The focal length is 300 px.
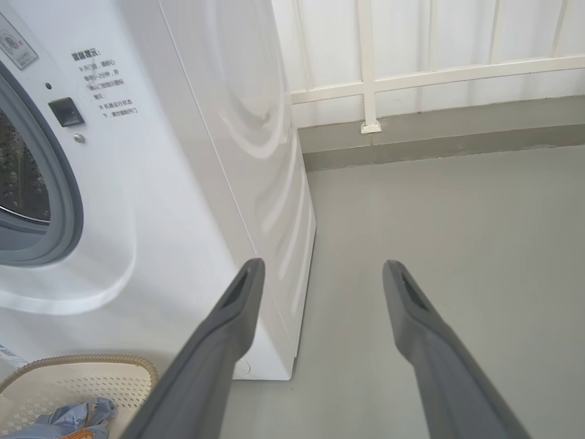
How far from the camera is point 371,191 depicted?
869 millimetres

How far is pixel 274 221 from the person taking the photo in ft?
1.446

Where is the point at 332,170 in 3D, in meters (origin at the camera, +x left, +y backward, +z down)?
(-0.139, -1.026, -0.167)

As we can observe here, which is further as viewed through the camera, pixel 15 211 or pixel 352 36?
pixel 352 36

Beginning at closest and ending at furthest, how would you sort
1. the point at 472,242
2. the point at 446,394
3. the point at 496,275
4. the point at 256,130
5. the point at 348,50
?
the point at 446,394 < the point at 256,130 < the point at 496,275 < the point at 472,242 < the point at 348,50

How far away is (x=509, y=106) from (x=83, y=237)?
1.232 metres

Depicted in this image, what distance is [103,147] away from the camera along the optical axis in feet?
0.870

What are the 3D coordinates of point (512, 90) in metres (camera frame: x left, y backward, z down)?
(-0.766, -0.978, -0.450)

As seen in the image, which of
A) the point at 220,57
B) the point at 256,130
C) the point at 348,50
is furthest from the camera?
the point at 348,50

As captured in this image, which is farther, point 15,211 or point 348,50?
point 348,50

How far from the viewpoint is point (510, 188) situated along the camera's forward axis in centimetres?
73.0

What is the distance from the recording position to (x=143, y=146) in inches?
9.57

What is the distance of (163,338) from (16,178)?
34.8 centimetres

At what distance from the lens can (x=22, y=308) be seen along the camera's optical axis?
0.437 meters

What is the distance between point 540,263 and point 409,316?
643 millimetres

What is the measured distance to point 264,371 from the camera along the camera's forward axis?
1.487 ft

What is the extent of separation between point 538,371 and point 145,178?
55.6cm

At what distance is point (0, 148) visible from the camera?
0.490m

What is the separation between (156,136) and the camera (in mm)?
236

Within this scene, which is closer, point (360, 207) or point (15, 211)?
point (15, 211)

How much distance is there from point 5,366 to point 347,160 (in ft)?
3.273

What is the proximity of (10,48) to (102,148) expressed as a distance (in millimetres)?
92

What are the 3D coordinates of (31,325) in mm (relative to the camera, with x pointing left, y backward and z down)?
(387, -461, 158)
